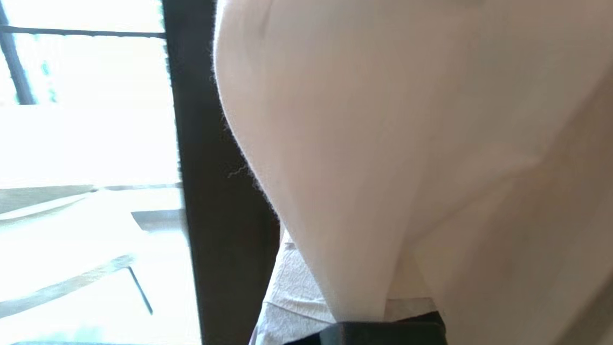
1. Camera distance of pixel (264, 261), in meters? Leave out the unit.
0.430
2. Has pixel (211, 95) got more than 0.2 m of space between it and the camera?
Yes
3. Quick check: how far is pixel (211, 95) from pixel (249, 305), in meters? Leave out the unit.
0.289
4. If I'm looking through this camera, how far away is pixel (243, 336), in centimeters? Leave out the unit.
49.4
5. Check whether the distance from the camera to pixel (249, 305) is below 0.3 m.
No
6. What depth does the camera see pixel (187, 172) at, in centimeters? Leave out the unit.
35.1
